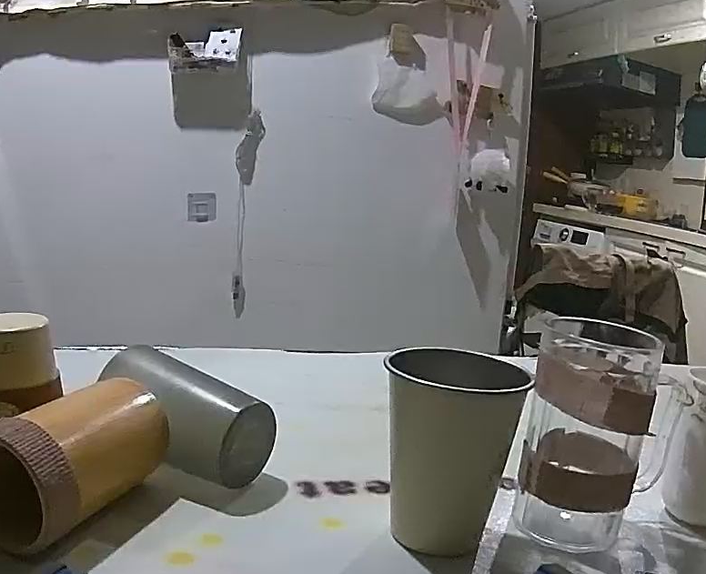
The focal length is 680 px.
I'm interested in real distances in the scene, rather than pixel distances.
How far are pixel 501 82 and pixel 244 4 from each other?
52.8cm

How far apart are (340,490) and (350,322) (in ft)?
3.089

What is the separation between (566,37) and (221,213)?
8.535 ft

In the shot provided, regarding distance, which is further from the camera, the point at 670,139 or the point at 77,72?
the point at 670,139

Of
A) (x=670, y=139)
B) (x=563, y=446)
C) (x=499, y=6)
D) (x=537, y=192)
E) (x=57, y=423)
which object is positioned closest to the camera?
(x=57, y=423)

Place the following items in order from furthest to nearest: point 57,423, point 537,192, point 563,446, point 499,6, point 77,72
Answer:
point 537,192, point 499,6, point 77,72, point 563,446, point 57,423

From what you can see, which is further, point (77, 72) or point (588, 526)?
point (77, 72)

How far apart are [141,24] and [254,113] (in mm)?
280

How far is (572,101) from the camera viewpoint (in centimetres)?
341.2

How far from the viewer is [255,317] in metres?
1.318

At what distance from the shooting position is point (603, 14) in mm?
2830

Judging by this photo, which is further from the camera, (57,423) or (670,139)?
(670,139)

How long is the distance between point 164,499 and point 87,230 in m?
0.958

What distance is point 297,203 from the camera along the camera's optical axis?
1.304 meters

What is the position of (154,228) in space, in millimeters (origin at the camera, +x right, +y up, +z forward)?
(-372, 117, 1251)

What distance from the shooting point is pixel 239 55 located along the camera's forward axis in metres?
1.229

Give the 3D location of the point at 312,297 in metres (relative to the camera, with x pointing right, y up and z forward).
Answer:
(-0.079, -0.020, 1.336)

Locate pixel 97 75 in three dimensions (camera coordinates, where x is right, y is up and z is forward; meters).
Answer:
(-0.465, 0.415, 1.177)

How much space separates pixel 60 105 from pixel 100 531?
1.049 meters

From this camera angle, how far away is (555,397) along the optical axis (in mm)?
361

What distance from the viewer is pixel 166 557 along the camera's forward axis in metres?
0.319

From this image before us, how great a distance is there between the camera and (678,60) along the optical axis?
2.582 metres

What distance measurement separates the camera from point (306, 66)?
4.133 ft
